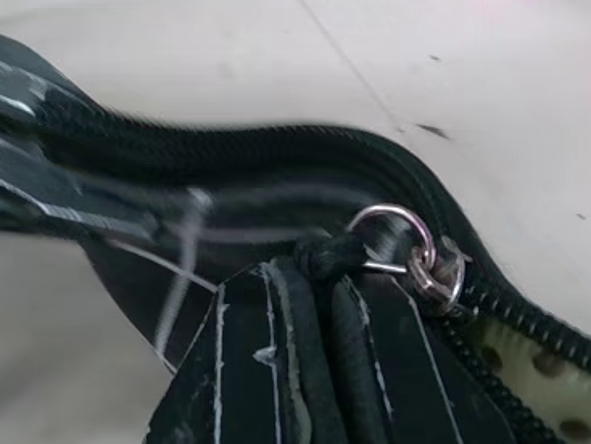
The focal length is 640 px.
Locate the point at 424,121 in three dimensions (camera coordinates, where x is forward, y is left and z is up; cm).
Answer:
(28.9, -5.7, 4.5)

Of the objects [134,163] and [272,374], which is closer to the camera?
[272,374]

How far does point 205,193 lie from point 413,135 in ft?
0.635

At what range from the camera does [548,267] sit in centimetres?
25.6

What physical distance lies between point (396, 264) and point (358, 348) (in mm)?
23

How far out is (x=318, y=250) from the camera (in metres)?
0.087

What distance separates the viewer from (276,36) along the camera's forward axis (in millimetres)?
303

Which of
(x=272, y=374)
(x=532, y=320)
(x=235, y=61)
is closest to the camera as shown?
(x=272, y=374)

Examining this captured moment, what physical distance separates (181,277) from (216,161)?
23 mm

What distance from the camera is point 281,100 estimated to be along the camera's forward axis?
0.910 ft

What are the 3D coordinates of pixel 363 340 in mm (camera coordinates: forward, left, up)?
(72, -7, -13)

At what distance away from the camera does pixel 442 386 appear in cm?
6.8

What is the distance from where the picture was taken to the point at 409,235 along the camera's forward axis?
9.4 cm

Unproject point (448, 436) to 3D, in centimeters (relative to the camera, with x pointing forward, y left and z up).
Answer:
(6.2, -1.4, -2.0)

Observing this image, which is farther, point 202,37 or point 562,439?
point 202,37

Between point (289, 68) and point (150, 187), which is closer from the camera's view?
point (150, 187)

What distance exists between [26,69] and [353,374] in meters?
0.083

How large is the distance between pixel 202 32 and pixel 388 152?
215 mm

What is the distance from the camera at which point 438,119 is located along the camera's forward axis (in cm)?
29.2

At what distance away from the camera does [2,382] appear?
0.603ft

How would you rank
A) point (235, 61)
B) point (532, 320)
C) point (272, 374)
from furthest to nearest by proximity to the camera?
point (235, 61), point (532, 320), point (272, 374)

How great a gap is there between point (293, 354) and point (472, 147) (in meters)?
0.235

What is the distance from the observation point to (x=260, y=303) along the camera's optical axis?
0.254ft
